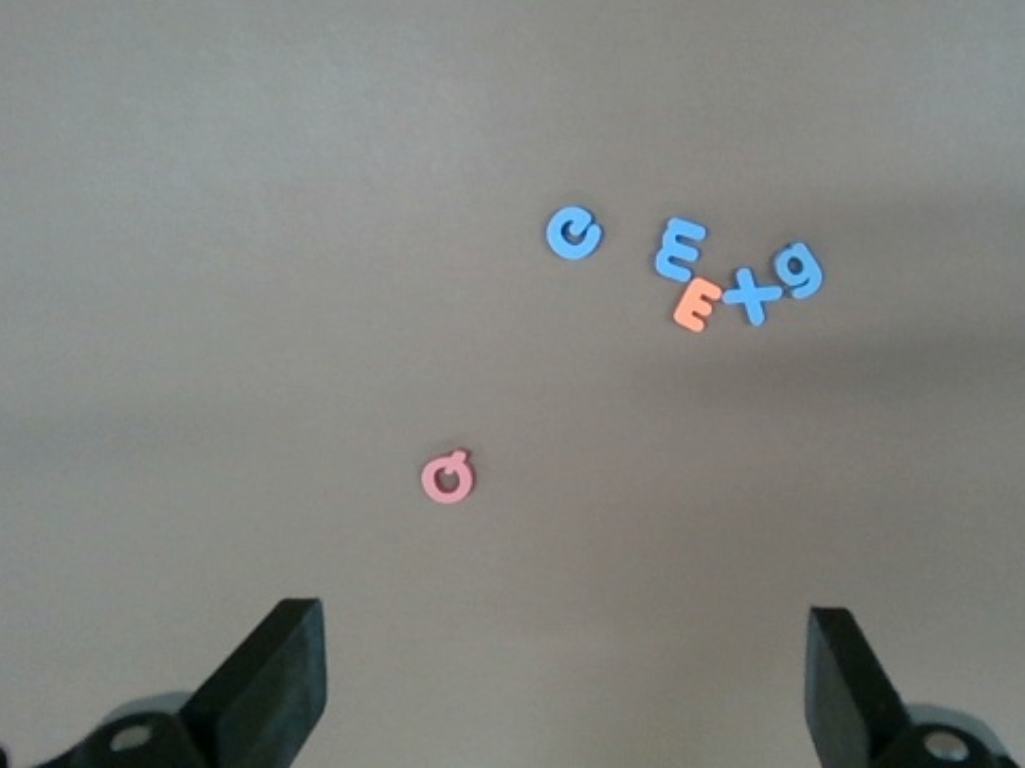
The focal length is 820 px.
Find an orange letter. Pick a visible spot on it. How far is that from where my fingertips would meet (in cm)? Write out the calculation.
Where the fingertips would meet: at (567, 647), depth ≈ 16.4 cm
Orange letter: at (693, 307), depth ≈ 52.2 cm
Forward = object depth - fingertip depth = 52.2 - 16.4 = 35.8 cm
Right of the fingertips ≈ 5.8 cm
Down from the fingertips ≈ -8.1 cm
Total distance = √(forward² + right² + down²) = √(35.8² + 5.8² + (-8.1)²) = 37.2 cm
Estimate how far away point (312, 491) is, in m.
0.55
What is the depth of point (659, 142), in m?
0.51
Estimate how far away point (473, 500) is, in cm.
55.4
